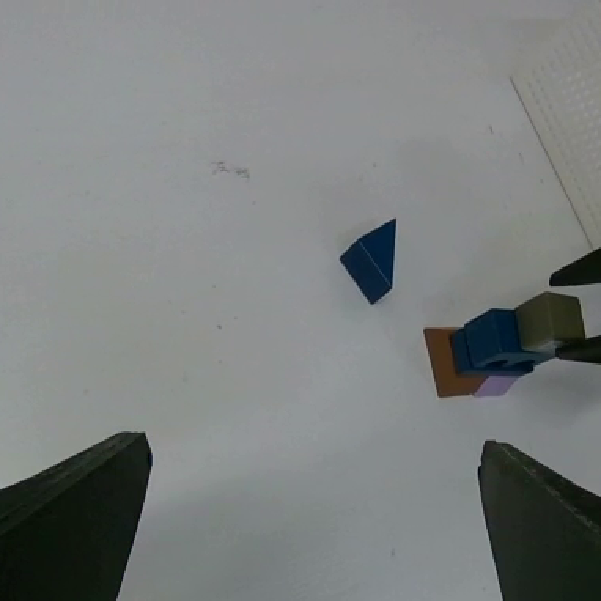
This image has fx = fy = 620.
Is the robot hand farther left than the small grey block at (x=549, y=321)? Yes or no?
Answer:
yes
Which way across the photo must the small grey block at (x=549, y=321) be dragged so that it reaches the dark blue block at (x=368, y=260)? Answer right or left.
Answer:
left
